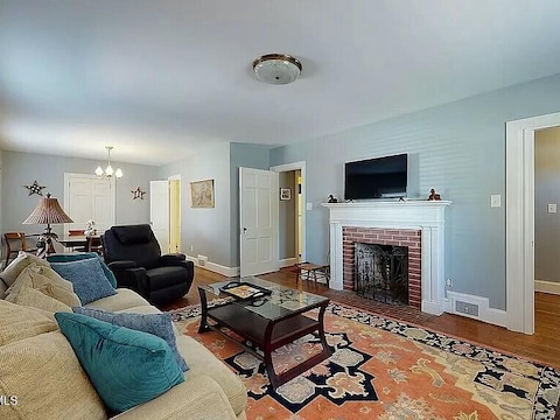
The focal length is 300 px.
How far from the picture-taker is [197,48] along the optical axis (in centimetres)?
218

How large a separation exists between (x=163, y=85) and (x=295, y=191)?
12.6ft

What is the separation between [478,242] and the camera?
2.98 m

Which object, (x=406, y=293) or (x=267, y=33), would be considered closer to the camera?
(x=267, y=33)

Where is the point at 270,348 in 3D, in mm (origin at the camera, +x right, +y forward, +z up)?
(-60, 1995, -912)

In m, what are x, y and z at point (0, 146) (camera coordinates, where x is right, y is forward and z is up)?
(-4.87, 5.60, 1.11)

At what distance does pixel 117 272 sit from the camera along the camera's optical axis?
3.44m

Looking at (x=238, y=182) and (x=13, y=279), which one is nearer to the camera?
(x=13, y=279)

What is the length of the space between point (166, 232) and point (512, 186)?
6.55m

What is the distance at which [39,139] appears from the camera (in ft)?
16.6

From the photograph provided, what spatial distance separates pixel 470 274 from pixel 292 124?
2.79 m

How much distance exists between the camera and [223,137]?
479 centimetres

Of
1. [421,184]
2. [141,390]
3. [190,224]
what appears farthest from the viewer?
[190,224]

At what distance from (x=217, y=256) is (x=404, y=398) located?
421 centimetres

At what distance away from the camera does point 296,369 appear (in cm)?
210

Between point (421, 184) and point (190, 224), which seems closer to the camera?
point (421, 184)

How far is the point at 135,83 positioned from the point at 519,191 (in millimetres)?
3652

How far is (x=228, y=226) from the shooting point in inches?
206

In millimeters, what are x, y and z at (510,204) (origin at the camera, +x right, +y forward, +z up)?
(2193, 2725, 50)

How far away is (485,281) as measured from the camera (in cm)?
292

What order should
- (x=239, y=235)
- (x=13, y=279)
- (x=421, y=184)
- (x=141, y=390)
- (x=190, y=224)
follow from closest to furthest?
1. (x=141, y=390)
2. (x=13, y=279)
3. (x=421, y=184)
4. (x=239, y=235)
5. (x=190, y=224)

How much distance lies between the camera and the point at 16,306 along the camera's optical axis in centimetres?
112

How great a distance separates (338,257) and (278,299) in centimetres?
185
